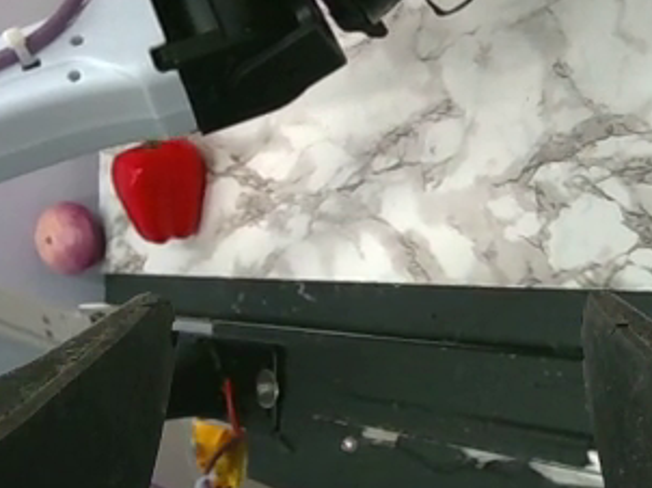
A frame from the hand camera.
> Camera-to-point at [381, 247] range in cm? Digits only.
58.7
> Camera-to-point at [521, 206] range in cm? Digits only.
48.8
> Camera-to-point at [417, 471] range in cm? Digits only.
55.3
